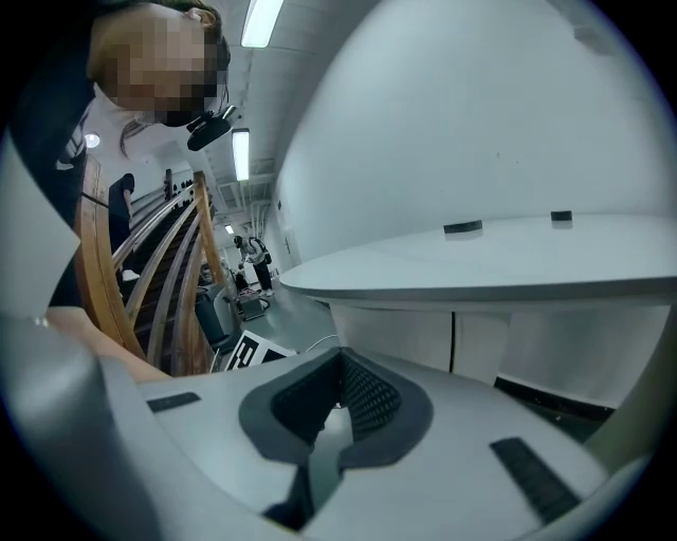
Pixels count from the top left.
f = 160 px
Find the depth of pixel x=471, y=357. (in inches) Number only. 7.1
From the camera, how far is pixel x=374, y=215? (in inches) Number only. 36.4
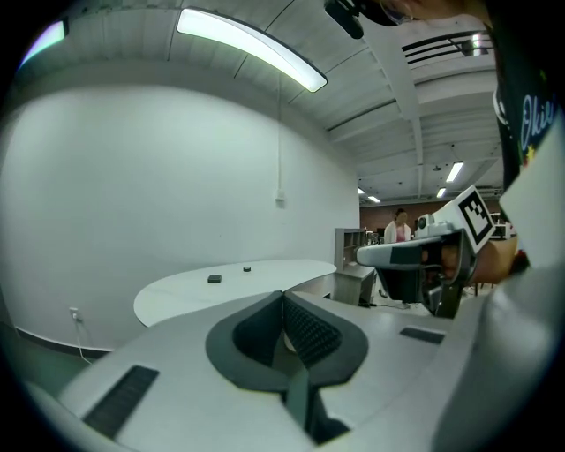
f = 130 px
Find the depth of pixel x=254, y=162. (in inches) Number only. 39.8
From the camera, how far is pixel x=310, y=205? (in inches) Number only. 55.5
